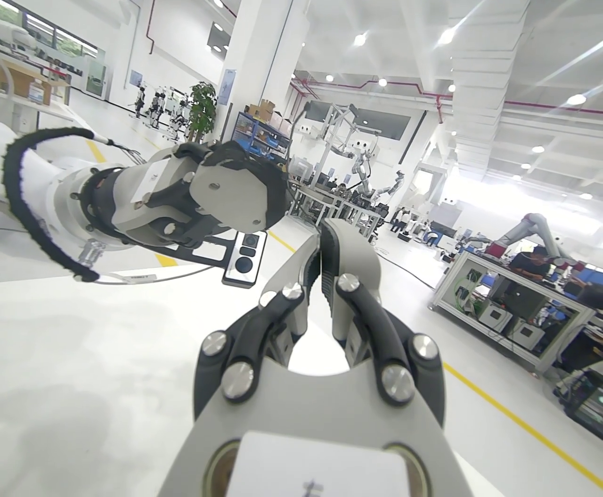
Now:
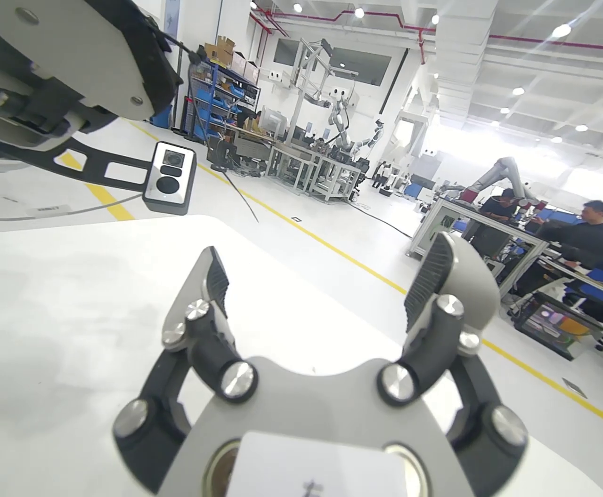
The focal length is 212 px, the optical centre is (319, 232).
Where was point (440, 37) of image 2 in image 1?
[457, 102]
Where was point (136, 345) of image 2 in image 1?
[175, 412]
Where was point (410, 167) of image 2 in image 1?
[429, 214]
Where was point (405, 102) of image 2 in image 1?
[424, 155]
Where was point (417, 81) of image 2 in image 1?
[435, 137]
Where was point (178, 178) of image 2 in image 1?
[252, 258]
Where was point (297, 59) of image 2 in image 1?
[327, 118]
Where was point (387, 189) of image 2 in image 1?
[406, 234]
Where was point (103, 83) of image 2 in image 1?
[237, 213]
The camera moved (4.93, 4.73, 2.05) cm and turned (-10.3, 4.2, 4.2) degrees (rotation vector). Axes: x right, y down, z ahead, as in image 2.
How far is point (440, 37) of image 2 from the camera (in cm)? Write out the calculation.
Same point in image 1: (457, 102)
Lens distortion: small
With the camera's turn undone = (457, 102) rotated by (10.3, -4.2, -4.2) degrees = (441, 40)
Parallax in y = 40 - 37 = 3 px, too small to triangulate
Depth ≈ 423.0 cm
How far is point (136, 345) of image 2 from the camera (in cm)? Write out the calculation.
Same point in image 1: (175, 412)
Lens distortion: small
With the camera's turn undone = (175, 412) rotated by (10.3, -4.2, -4.2) degrees = (183, 370)
Parallax in x = 183 - 136 = 47 px
Pixels from centre = 183 - 319 = -136 px
Depth = (focal length * move right - pixels from centre * move ahead) / parallax = (212 * 4.93 - (-136) * 2.05) / 47 = (1045.16 - (-278.8)) / 47 = 1323.96 / 47 = 28.2 cm
